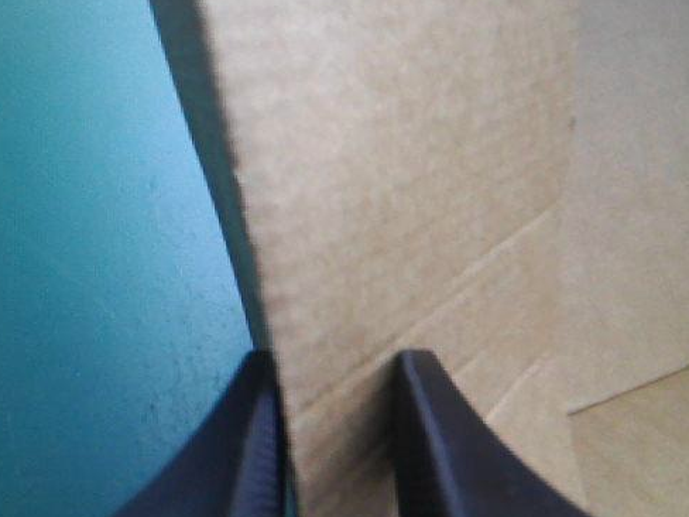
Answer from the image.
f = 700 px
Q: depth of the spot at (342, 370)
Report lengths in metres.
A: ~0.106 m
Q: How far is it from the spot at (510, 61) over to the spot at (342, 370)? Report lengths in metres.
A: ~0.065 m
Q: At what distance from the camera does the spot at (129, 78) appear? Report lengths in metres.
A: ~0.460 m
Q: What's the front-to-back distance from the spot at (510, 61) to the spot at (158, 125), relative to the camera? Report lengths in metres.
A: ~0.325 m
